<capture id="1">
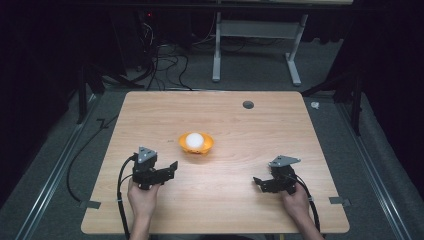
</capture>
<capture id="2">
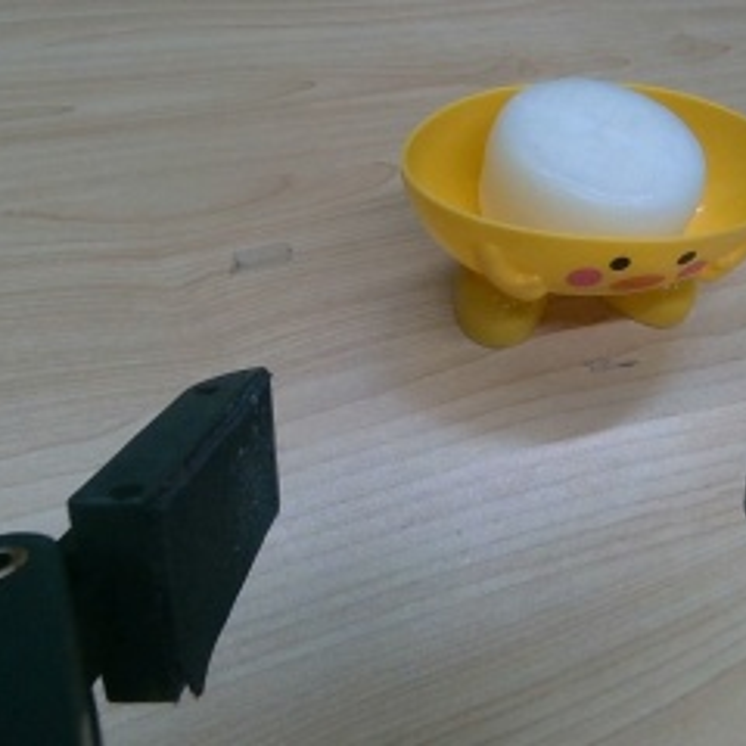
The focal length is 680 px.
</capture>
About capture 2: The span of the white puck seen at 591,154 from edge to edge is 6 cm.
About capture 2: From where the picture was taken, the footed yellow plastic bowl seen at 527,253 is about 18 cm away.
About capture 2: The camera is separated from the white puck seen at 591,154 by 19 cm.
